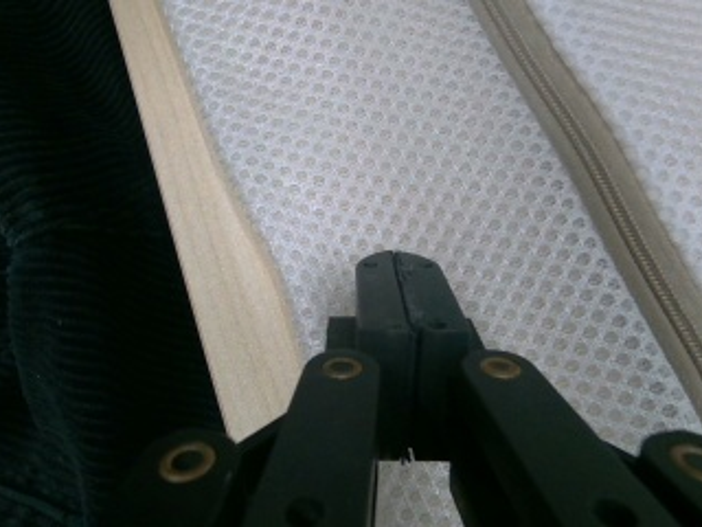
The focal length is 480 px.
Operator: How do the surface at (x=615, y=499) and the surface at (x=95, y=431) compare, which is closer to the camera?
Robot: the surface at (x=615, y=499)
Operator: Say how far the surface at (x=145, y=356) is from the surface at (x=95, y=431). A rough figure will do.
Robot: about 21mm
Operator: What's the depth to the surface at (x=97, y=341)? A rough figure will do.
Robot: about 119mm
